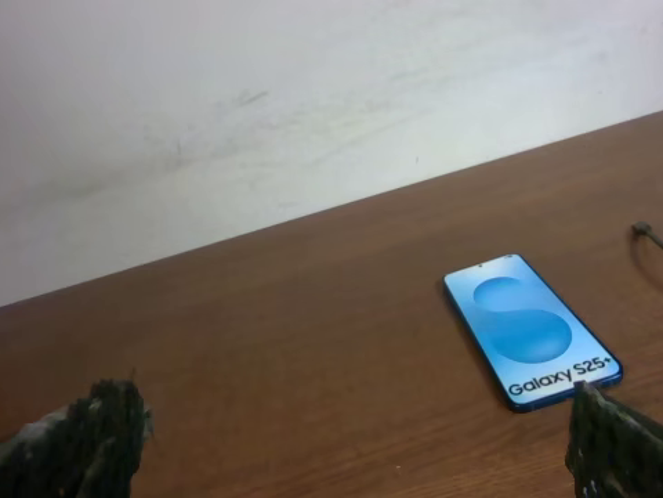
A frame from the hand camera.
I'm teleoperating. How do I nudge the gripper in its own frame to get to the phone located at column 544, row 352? right by 0.125 meters / down by 0.127 meters / forward by 0.177 meters
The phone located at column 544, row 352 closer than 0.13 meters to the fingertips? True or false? false
